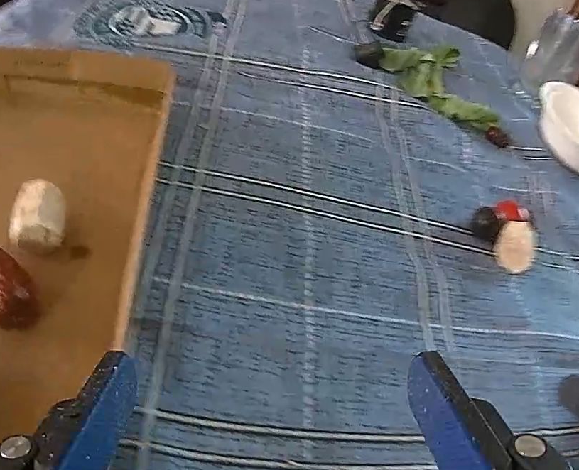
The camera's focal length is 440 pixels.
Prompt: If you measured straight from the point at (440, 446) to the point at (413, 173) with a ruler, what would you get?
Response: About 26.9 cm.

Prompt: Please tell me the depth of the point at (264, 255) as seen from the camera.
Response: About 24.2 cm.

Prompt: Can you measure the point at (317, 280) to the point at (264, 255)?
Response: About 3.3 cm.

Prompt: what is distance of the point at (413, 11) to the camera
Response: About 50.6 cm.

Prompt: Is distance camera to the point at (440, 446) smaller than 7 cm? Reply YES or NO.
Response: NO.

